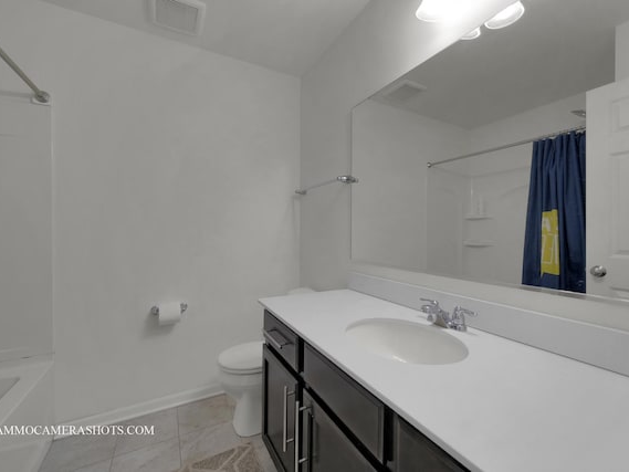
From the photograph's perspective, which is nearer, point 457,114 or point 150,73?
point 457,114

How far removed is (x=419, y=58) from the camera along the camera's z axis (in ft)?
4.22

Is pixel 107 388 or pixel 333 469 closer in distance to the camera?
pixel 333 469

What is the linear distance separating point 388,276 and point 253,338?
124 cm

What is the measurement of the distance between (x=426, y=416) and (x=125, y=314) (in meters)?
1.87

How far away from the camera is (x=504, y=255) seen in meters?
0.98

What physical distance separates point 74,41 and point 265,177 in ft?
4.29

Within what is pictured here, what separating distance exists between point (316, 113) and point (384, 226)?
43.0 inches

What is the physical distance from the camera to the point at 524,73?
92cm

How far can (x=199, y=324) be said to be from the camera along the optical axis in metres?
2.00

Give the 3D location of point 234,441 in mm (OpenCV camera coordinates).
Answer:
(-435, 1128, 1589)

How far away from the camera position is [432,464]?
51cm

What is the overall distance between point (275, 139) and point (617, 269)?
2.05 metres

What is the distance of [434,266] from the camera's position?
1.24 m

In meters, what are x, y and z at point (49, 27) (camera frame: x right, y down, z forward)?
(-1.45, -1.14, 1.61)

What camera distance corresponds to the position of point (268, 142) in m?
2.22

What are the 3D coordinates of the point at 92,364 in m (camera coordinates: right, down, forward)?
(-1.31, 0.75, 1.72)

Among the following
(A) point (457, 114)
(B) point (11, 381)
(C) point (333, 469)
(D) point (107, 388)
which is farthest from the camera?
(D) point (107, 388)

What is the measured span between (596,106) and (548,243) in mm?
383

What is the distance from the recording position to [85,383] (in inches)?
67.0

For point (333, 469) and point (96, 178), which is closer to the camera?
point (333, 469)

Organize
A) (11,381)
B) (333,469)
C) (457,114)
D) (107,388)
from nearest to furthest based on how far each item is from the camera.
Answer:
1. (333,469)
2. (457,114)
3. (11,381)
4. (107,388)

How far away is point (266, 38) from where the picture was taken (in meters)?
1.88
